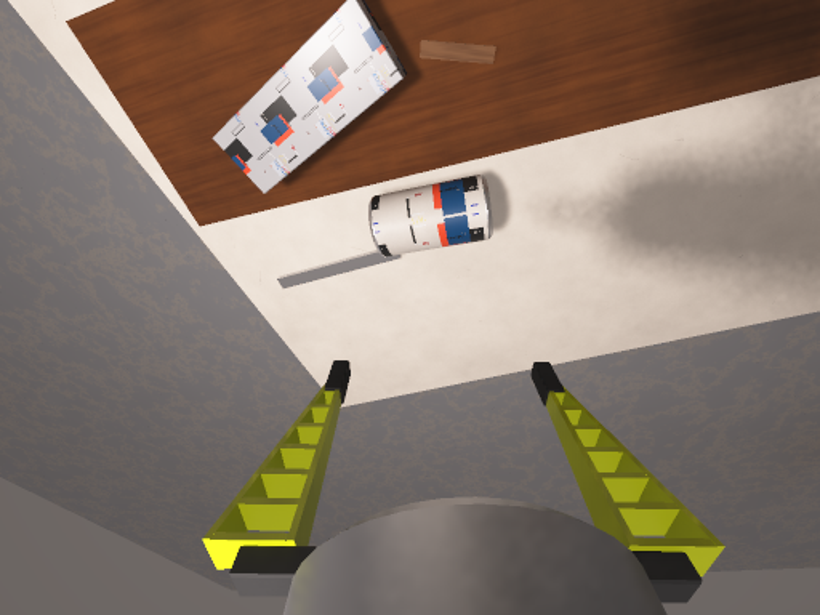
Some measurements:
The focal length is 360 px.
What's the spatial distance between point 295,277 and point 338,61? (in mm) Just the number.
261
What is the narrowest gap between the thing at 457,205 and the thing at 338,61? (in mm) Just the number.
67
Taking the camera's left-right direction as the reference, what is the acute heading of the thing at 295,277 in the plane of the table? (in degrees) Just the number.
19
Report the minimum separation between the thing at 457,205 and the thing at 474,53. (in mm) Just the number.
93
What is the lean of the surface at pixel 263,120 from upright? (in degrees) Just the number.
90
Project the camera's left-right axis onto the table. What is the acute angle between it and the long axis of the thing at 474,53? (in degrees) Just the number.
4
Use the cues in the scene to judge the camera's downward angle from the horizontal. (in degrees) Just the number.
52
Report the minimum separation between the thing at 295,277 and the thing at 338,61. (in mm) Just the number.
113
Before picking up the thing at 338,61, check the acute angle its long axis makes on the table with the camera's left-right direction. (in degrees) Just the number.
35
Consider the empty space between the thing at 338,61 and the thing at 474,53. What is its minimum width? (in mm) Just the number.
16
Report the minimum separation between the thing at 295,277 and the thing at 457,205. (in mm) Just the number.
15
